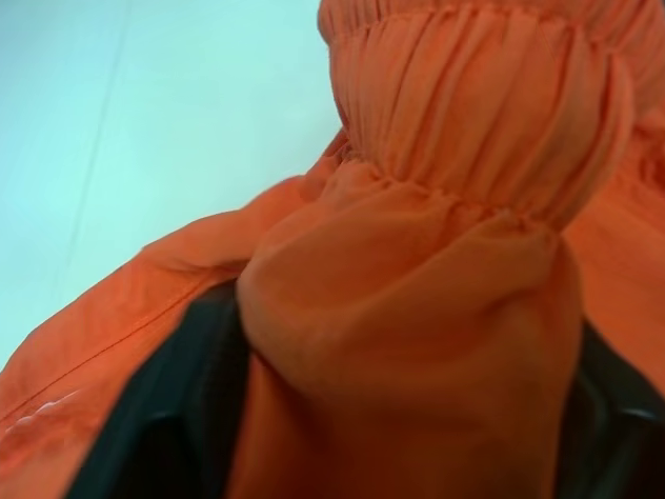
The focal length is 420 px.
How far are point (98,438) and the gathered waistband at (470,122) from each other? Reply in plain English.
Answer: Straight line: 7.4 cm.
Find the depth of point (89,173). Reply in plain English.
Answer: It's roughly 32.4 cm from the lens.
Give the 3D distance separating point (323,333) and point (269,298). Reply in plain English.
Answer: Roughly 1.2 cm in a straight line.
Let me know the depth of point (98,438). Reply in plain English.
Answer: 6.2 cm, roughly.
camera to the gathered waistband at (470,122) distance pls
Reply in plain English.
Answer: 6.4 cm, roughly.
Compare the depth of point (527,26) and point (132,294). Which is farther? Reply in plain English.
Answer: Point (132,294), I'd say.
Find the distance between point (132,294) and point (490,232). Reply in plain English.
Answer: Estimated: 9.4 cm.
